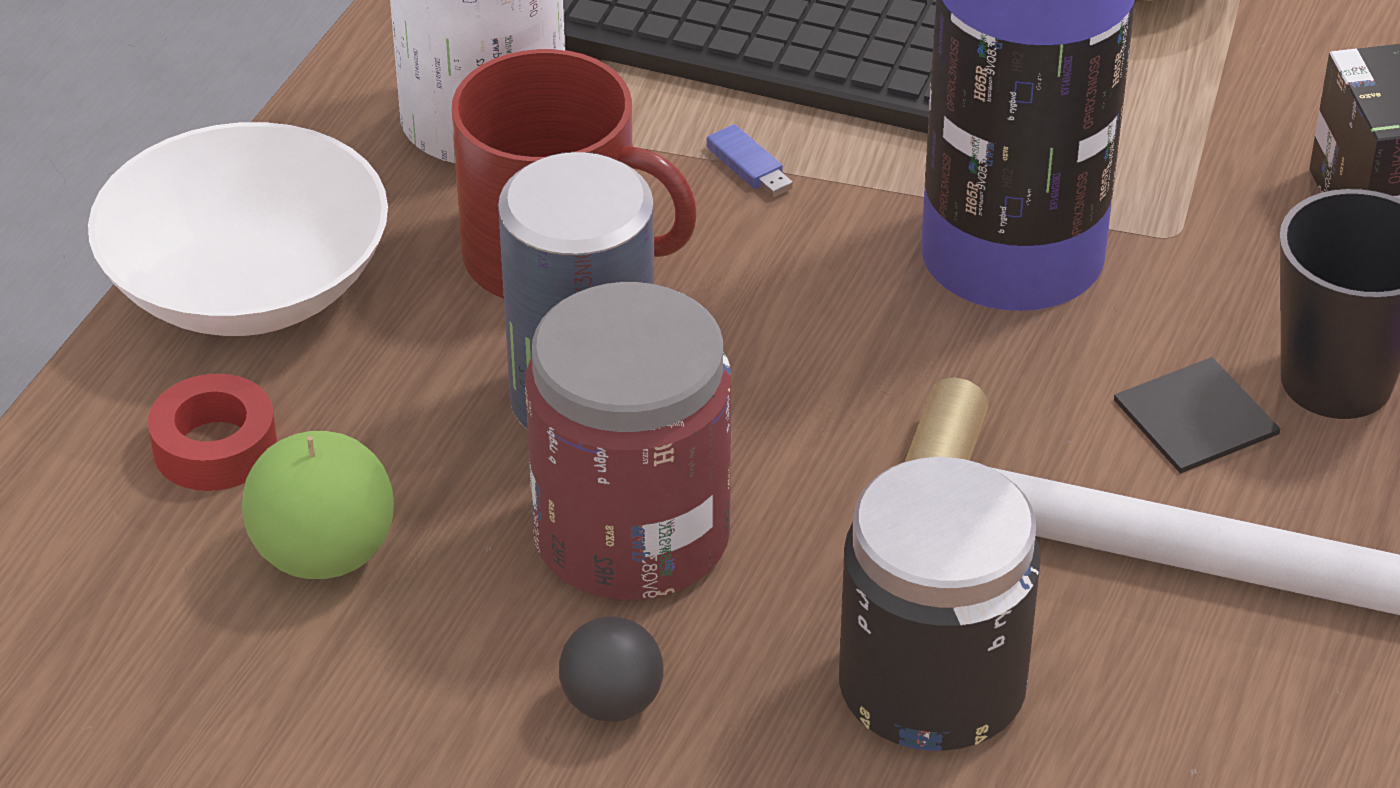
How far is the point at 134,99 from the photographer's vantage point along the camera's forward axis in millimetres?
2833

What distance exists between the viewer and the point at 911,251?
1.500 meters

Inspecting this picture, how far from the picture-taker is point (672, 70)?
1593 mm

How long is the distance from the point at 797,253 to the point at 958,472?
0.899 ft

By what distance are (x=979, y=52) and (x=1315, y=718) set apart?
323 mm

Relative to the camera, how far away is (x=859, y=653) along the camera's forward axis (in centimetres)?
125.4

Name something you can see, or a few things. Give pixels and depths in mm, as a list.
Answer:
- bowl (238, 226): 1506 mm
- plug (749, 160): 1536 mm

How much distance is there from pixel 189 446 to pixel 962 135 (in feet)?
1.216

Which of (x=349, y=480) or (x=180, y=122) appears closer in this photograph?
(x=349, y=480)

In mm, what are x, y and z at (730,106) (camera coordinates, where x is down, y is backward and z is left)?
(-145, -1580, -15)

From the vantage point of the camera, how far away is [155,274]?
58.08 inches

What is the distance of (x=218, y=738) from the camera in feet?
4.204

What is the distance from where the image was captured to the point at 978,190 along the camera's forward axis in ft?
4.680

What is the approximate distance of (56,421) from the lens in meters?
1.416

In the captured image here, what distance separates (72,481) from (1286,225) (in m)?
0.547

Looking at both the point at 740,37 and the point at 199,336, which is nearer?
the point at 199,336

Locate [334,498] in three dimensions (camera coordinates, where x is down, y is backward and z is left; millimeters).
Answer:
(43, -1307, 152)

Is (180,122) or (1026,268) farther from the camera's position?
(180,122)
